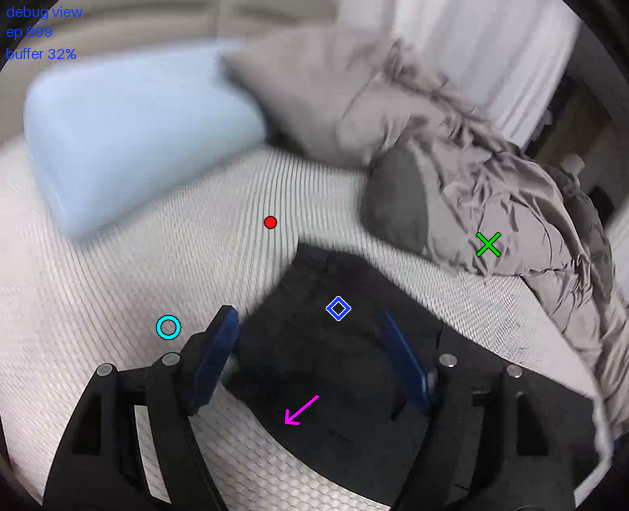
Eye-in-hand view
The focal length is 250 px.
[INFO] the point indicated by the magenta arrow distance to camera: 17.2 cm
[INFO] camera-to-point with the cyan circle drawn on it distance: 19.6 cm
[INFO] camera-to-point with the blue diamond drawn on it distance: 25.9 cm
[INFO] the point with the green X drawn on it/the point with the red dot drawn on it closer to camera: The point with the red dot drawn on it
